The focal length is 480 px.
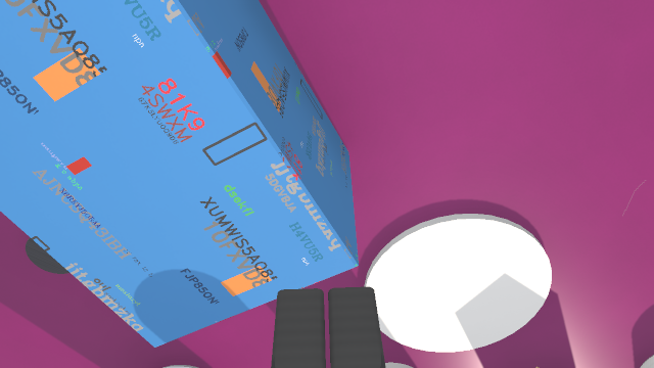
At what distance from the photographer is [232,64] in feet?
0.387

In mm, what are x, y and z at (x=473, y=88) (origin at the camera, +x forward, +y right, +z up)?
(190, 58, 38)

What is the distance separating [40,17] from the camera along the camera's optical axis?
0.105 metres

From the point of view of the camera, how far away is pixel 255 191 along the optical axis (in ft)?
0.426

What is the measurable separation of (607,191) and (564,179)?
22 mm

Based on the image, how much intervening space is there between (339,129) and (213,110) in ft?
0.292

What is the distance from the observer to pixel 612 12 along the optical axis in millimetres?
175

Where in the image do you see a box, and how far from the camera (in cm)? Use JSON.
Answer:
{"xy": [170, 156], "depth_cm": 12.4}

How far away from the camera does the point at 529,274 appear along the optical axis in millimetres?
239

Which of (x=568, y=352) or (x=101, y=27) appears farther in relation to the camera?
(x=568, y=352)

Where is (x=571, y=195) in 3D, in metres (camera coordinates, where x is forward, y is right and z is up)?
(0.218, 0.111, -0.005)

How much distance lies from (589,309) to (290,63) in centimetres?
20.7

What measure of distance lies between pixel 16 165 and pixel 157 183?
3.6cm

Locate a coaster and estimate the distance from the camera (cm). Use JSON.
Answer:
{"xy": [459, 282], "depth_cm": 24.2}

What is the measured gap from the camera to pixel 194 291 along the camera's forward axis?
150mm

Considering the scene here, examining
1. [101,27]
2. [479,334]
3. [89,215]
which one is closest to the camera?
[101,27]

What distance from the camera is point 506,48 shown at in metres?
0.181

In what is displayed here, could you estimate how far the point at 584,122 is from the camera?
0.650 feet

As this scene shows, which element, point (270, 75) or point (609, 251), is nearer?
point (270, 75)
